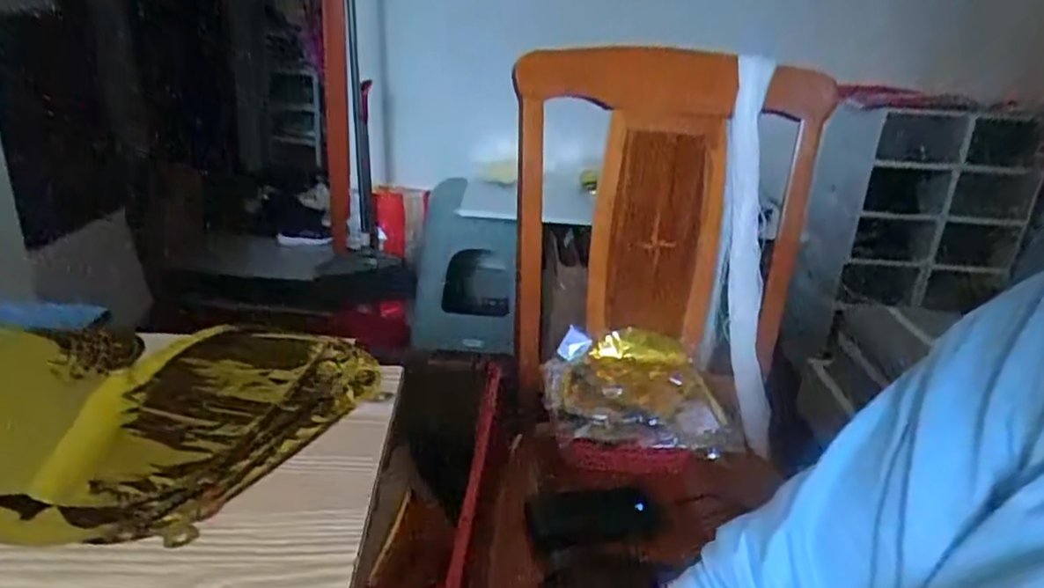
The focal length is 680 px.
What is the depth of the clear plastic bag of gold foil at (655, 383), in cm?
96.6
